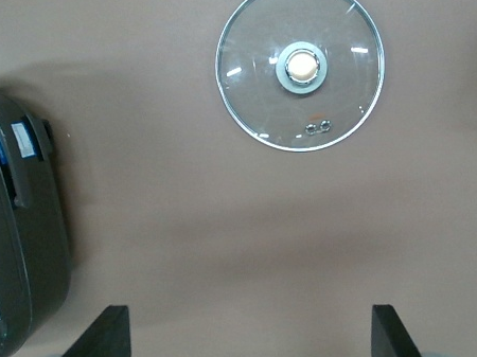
[request] Lateral shift needed to align the end effector with the lid at (299, 58)?
(A) 4 centimeters left
(B) 4 centimeters right
[reply] (B)
[request] For the hand to aim right at the lid at (299, 58), up or down according to its camera?
(A) down
(B) up
[reply] (B)
[request] Along the approach direction, how far must the gripper still advance to reach the lid at (299, 58)?
(A) 7 centimeters
(B) 39 centimeters
(C) 12 centimeters
(D) 22 centimeters
[reply] (B)
